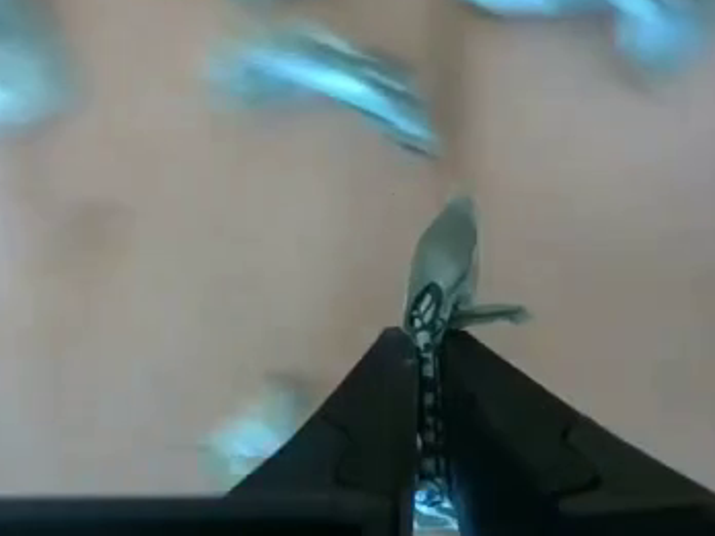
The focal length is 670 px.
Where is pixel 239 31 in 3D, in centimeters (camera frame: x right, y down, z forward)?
(-3.0, -5.9, 16.4)

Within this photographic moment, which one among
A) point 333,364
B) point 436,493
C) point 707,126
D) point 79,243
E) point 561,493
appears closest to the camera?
point 561,493

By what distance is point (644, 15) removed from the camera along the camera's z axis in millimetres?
137

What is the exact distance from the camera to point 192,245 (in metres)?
0.17

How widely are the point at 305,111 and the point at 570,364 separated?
0.276 feet

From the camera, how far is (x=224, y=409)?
0.546 ft

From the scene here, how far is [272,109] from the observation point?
0.16 meters

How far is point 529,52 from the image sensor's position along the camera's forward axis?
144 millimetres

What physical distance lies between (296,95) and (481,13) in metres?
0.05

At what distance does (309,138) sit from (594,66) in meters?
0.07

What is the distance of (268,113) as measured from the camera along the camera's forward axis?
0.16 meters

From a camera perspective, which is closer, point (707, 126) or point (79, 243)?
point (707, 126)

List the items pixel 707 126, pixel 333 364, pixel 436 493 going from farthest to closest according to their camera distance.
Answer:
1. pixel 333 364
2. pixel 707 126
3. pixel 436 493

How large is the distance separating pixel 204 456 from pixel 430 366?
3.74 inches

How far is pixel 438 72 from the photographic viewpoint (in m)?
0.15

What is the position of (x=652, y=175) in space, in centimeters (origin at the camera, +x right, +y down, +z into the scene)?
(6.2, -1.9, 13.7)

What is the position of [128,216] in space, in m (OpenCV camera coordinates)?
(-0.060, -0.014, 0.174)

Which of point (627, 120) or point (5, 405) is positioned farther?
point (5, 405)

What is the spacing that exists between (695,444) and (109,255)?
0.478 feet

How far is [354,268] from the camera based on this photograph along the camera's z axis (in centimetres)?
15.6

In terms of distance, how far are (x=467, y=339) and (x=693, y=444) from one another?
2.62 inches

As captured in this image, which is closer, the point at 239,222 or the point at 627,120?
the point at 627,120

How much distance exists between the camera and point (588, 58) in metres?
0.14
